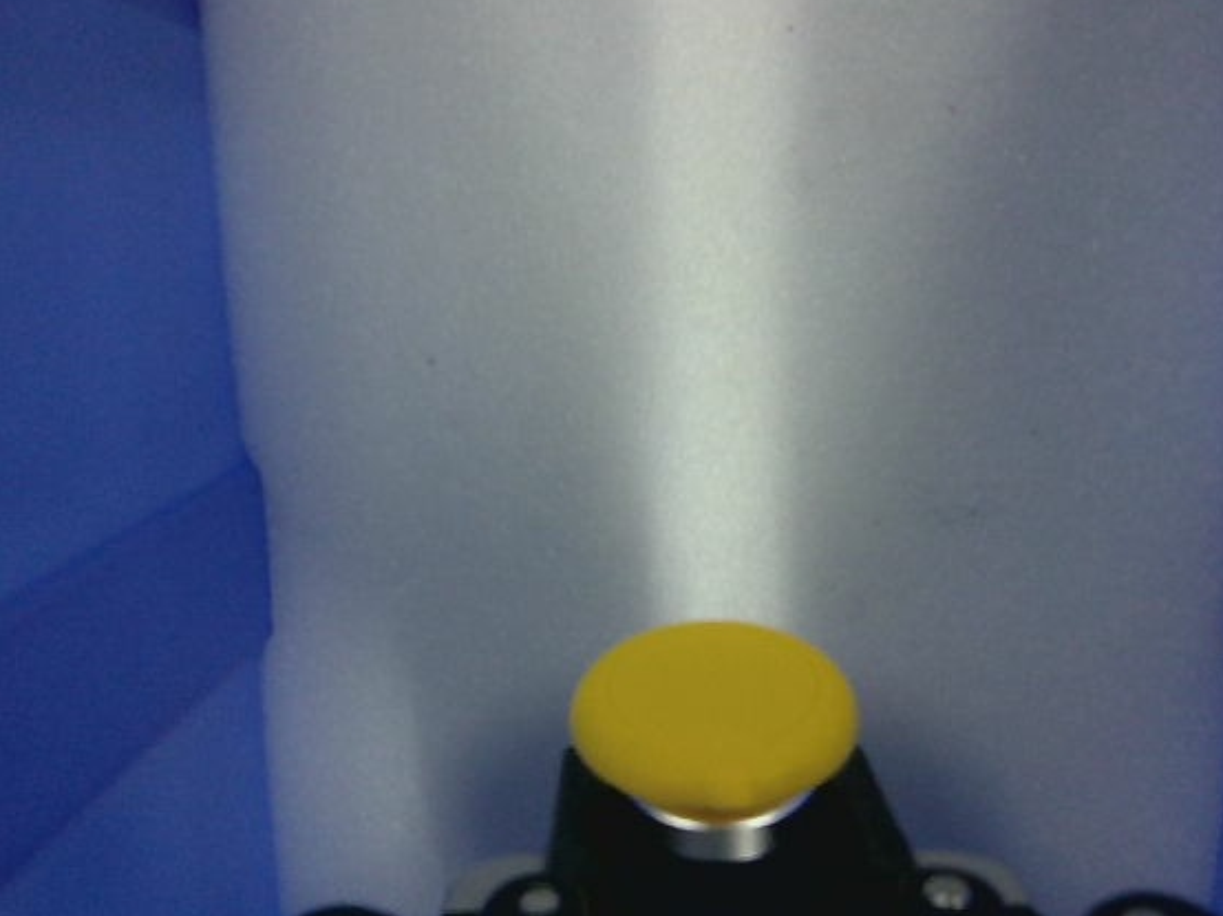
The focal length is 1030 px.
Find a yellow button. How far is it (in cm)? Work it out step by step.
Position in the image: (718, 716)
Endpoints: (570, 726), (859, 726)
Span in the image = 859 - 570 = 289 px
Real span: about 4.1 cm
Depth = focal length * real span / span in the image = 1030 * 4.1 / 289 = 14.6 cm
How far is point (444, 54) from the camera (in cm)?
17.0
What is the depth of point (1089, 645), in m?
0.18
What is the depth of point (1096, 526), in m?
0.18
